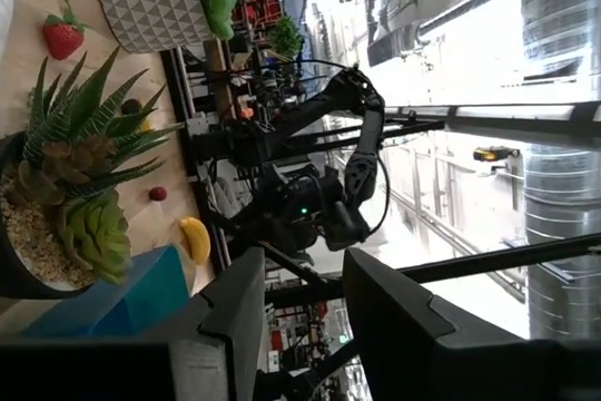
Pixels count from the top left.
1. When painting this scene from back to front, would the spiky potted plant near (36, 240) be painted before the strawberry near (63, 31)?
no
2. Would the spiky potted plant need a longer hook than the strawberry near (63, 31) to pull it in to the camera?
no
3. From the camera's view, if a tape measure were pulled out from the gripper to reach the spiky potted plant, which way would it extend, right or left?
left
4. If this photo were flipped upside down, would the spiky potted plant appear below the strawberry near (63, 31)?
no
